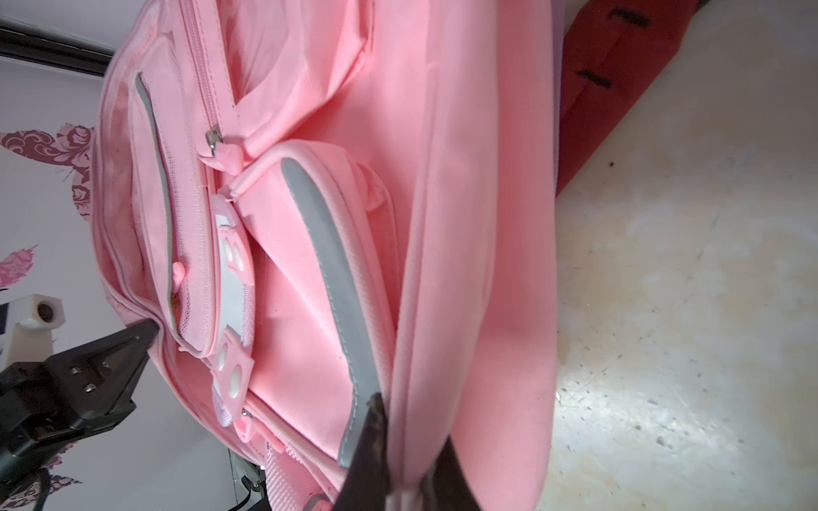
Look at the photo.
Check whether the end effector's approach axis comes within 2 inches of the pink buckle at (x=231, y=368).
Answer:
Nope
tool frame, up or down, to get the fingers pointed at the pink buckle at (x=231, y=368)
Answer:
Shift down.
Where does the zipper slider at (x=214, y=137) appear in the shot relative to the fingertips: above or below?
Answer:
In the shot, the zipper slider at (x=214, y=137) is above the fingertips.
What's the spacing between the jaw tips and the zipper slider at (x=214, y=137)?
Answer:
7 inches away.
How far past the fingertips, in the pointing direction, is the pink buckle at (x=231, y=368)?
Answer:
3 inches or so.
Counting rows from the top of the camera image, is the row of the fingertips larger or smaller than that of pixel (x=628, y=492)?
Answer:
The row number is smaller for the fingertips.
